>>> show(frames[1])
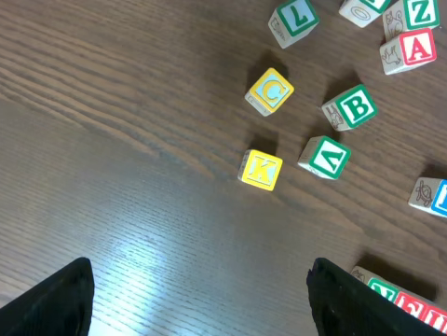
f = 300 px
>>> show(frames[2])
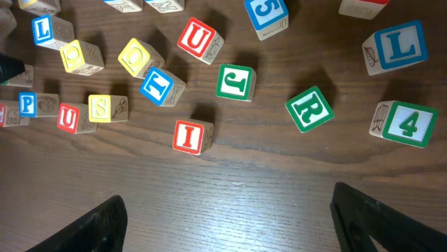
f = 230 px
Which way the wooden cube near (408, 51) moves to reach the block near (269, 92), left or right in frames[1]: left.
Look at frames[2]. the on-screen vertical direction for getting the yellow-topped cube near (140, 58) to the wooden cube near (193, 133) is down
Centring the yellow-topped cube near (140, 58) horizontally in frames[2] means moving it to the right.
